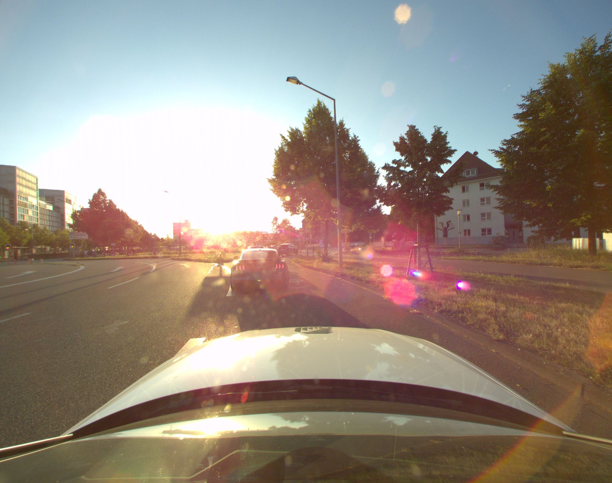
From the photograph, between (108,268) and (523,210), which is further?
(108,268)

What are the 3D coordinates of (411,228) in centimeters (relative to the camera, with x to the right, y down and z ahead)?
(3033, -342, 6884)

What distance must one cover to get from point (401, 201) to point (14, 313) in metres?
11.2

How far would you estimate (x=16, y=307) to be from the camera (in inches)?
230

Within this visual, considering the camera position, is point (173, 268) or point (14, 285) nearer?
point (14, 285)

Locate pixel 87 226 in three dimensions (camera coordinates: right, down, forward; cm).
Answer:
(-4554, -274, 4668)

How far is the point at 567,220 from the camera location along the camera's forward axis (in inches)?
396

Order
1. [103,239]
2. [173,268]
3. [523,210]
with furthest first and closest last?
[103,239]
[173,268]
[523,210]

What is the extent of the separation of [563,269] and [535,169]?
4.76 meters

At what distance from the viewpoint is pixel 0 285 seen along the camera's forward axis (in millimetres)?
9625

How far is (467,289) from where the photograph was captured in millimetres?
6373

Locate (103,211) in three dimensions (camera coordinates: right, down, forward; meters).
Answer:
(-45.19, -6.09, 49.93)

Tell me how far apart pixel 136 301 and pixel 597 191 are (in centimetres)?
1765

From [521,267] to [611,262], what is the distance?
120 inches

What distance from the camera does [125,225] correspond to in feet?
172

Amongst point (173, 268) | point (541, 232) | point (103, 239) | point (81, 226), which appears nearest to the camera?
point (541, 232)

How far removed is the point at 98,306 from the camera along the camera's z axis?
19.0ft

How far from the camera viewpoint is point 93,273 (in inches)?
521

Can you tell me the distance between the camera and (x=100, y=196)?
171 ft

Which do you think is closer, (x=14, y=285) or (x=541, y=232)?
(x=14, y=285)

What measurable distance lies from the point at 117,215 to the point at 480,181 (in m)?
74.3

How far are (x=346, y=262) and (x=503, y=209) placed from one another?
32.2 ft

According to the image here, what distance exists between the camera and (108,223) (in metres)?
50.2
